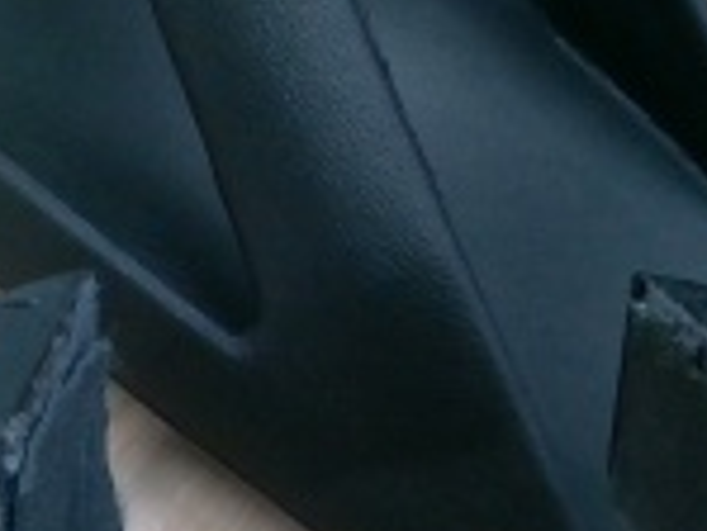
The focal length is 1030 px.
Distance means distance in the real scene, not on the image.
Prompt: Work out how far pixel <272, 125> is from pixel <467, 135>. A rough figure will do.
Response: about 0.06 metres

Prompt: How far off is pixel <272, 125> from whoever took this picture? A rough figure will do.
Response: about 0.12 metres

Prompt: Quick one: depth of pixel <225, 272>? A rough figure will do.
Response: about 0.13 metres

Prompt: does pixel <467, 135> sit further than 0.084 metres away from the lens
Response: yes

